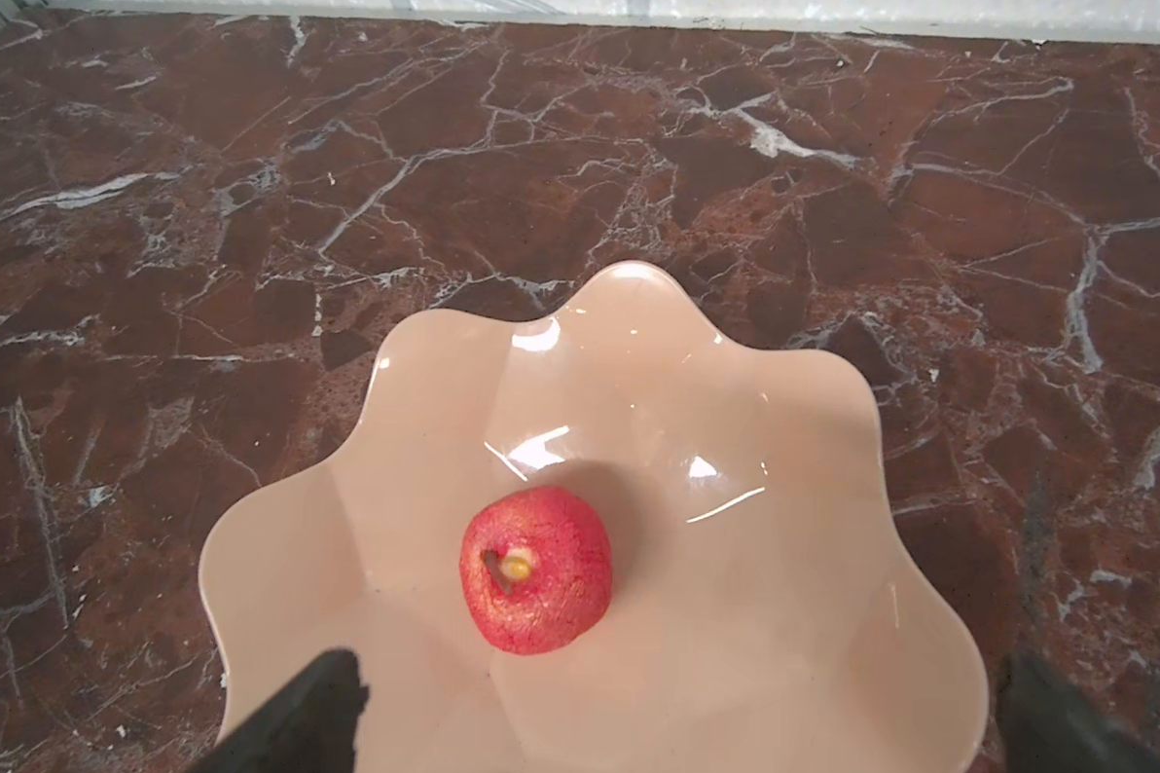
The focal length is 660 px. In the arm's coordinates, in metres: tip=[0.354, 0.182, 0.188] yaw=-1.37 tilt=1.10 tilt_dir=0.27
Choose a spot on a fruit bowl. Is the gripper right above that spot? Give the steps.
Fruit bowl: at (747, 734)
Where the gripper would land: (724, 758)
Gap right in the picture ≈ 0.008 m
Gap up in the picture ≈ 0.006 m
Picture right, in the arm's axes = (cos(yaw), sin(yaw)) = (cos(-1.37), sin(-1.37)) = (0.199, -0.980)
Picture up, in the arm's axes = (-sin(yaw), cos(yaw)) = (0.980, 0.199)
Move = gap right × picture right + gap up × picture up = 0.008 × (0.199, -0.980) + 0.006 × (0.980, 0.199) = (0.007, -0.007) m
Target = tip + move = (0.354, 0.182) + (0.007, -0.007) = (0.361, 0.175) m
Distance to move = √(0.007² + (-0.007)²) = 0.010 m
Lined up (within 0.02 m)? 0.010 < 0.02, so yes
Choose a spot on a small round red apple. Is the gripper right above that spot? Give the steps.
Small round red apple: at (533, 548)
Where the gripper would land: (724, 758)
Gap right in the picture ≈ -0.062 m
Gap up in the picture ≈ 0.056 m
Picture right, in the arm's axes = (cos(yaw), sin(yaw)) = (cos(-1.37), sin(-1.37)) = (0.199, -0.980)
Picture up, in the arm's axes = (-sin(yaw), cos(yaw)) = (0.980, 0.199)
Move = gap right × picture right + gap up × picture up = -0.062 × (0.199, -0.980) + 0.056 × (0.980, 0.199) = (0.043, 0.072) m
Target = tip + move = (0.354, 0.182) + (0.043, 0.072) = (0.397, 0.254) m
Distance to move = √(0.043² + 0.072²) = 0.084 m
Lined up (within 0.02 m)? 0.084 ≥ 0.02, so no
